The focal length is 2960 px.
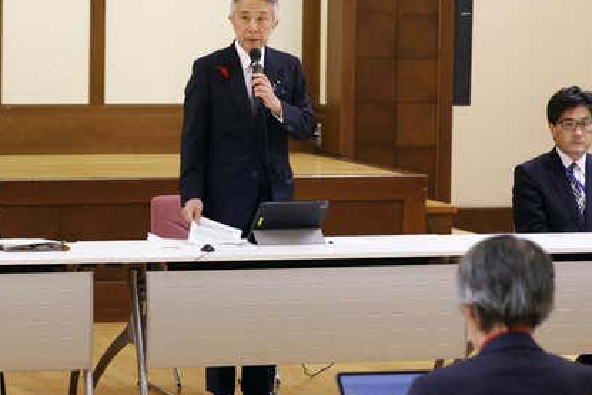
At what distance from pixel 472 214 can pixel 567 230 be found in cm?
871

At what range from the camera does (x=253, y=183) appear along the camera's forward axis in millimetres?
10842

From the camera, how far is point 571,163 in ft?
37.2

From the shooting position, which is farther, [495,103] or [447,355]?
[495,103]

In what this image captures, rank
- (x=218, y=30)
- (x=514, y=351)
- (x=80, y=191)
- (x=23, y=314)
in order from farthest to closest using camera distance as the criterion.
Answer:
(x=218, y=30)
(x=80, y=191)
(x=23, y=314)
(x=514, y=351)

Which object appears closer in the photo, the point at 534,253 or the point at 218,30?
the point at 534,253

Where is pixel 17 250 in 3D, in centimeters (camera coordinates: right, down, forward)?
(-94, 18, 995)

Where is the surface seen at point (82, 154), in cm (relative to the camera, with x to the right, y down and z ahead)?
(-123, -25, 1701)

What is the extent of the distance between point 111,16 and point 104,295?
2949 mm

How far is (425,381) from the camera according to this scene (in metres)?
4.88

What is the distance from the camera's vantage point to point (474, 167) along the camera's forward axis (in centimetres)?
2022

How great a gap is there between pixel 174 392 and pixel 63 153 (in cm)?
555

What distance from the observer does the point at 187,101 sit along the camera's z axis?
10.9 m

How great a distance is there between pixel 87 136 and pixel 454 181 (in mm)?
3754

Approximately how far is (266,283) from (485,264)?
511 centimetres

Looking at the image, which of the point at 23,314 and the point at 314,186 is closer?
the point at 23,314

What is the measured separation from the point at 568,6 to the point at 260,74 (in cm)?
1039

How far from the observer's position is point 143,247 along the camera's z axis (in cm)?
1030

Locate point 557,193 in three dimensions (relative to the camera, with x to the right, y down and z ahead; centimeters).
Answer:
(100, -2, 1139)

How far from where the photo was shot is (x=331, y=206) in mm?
14769

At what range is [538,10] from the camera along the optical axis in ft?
66.3

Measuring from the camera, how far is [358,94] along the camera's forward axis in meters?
17.0

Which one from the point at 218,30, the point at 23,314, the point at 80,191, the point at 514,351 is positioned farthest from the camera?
the point at 218,30
